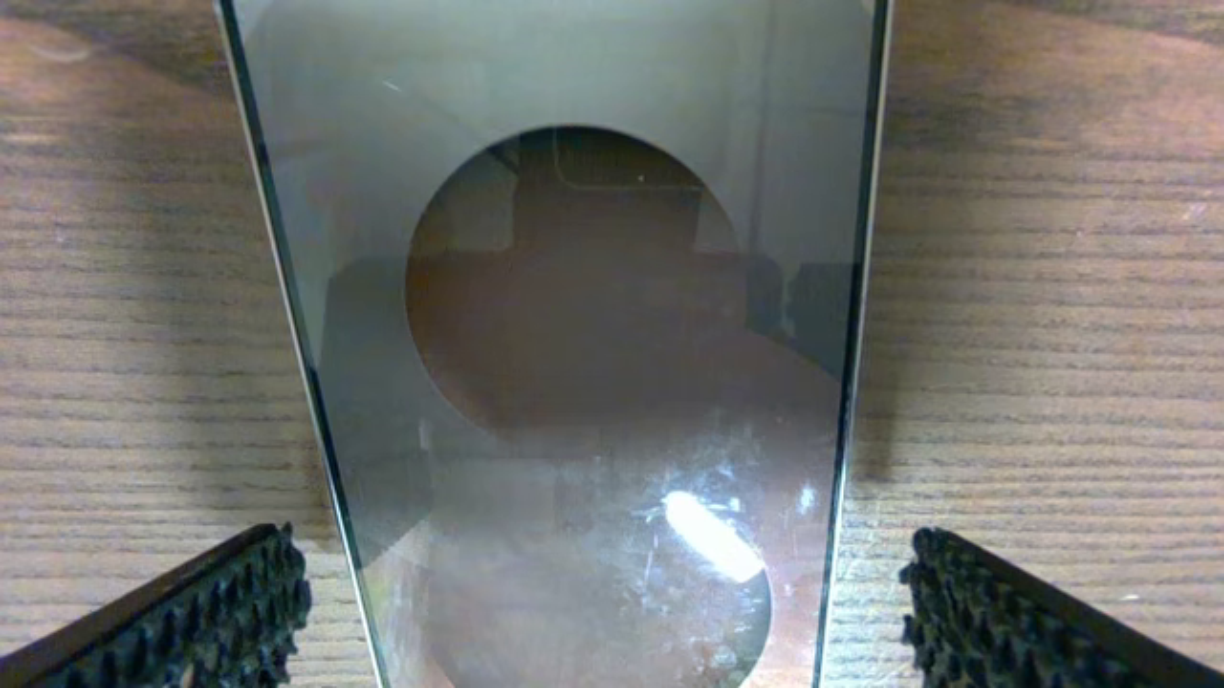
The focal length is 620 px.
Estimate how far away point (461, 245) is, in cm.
8.8
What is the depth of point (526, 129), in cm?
8.3
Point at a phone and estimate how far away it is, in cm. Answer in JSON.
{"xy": [567, 174], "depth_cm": 8.6}
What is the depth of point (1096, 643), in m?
0.062
